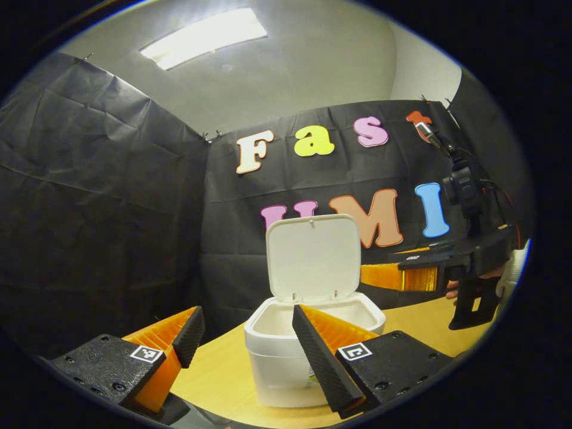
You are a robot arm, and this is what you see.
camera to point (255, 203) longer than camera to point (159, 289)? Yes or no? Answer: yes
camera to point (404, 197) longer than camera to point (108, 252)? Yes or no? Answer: yes
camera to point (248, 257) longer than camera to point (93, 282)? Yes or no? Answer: yes
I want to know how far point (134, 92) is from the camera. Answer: I'd estimate 438 mm.
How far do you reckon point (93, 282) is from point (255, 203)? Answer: Estimated: 871 mm.
